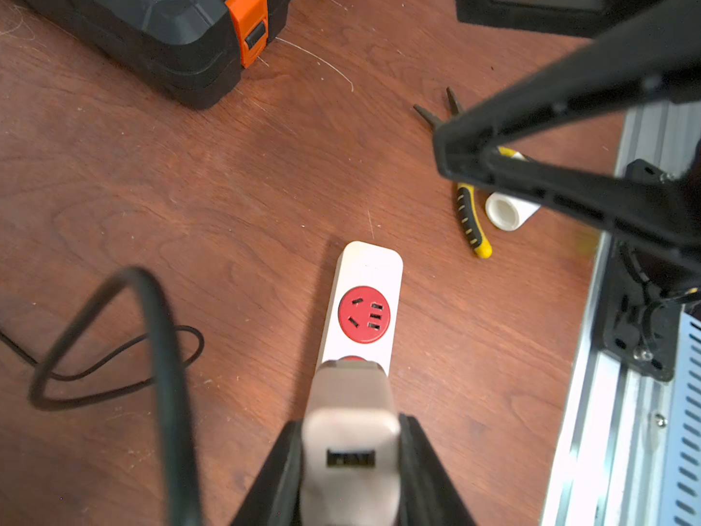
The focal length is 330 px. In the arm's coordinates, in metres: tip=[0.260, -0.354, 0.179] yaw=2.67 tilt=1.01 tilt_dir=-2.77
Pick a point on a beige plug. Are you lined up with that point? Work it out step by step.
Beige plug: at (350, 452)
Spot straight below the gripper: (353, 427)
Error right in the picture ≈ -0.009 m
Error up in the picture ≈ -0.002 m
Picture right, in the arm's axes = (cos(yaw), sin(yaw)) = (cos(2.67), sin(2.67)) = (-0.891, 0.454)
Picture up, in the arm's axes = (-sin(yaw), cos(yaw)) = (-0.454, -0.891)
Move = error right × picture right + error up × picture up = -0.009 × (-0.891, 0.454) + (-0.002) × (-0.454, -0.891) = (0.009, -0.002) m
Target = tip + move = (0.260, -0.354) + (0.009, -0.002) = (0.269, -0.356) m
Length of the move = √(0.009² + (-0.002)²) = 0.009 m
Lined up (within 0.02 m)? 0.009 < 0.02, so yes
